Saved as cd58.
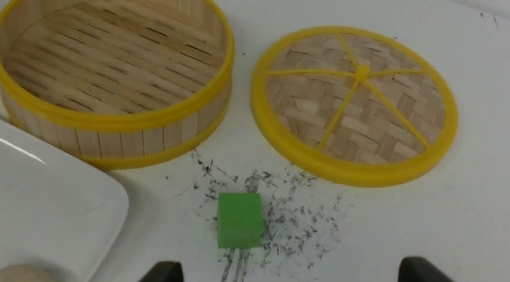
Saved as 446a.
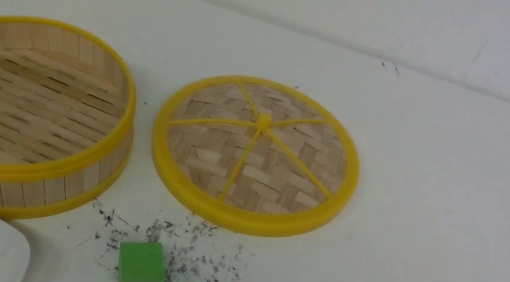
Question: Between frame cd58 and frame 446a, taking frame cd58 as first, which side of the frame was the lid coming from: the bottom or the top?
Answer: The top

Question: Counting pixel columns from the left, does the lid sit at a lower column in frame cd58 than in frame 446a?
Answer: No

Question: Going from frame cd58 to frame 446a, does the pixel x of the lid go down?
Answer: Yes

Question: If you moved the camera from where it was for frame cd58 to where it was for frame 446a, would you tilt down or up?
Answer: Up

